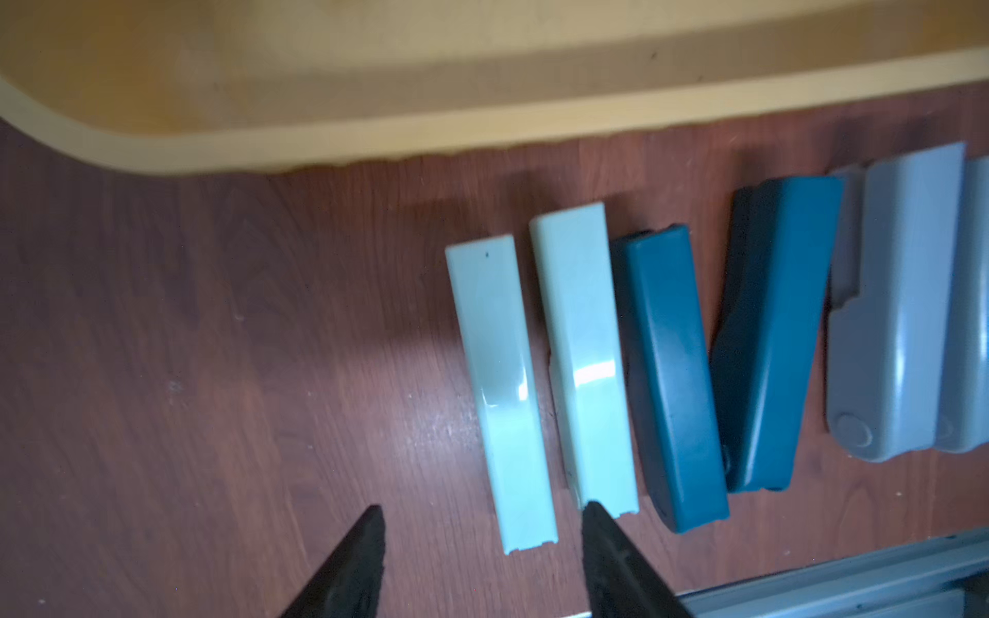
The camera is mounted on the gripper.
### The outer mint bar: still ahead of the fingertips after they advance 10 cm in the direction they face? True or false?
False

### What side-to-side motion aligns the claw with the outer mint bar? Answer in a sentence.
Centering the tool tip on the outer mint bar calls for a sideways translation of 0.5 cm right.

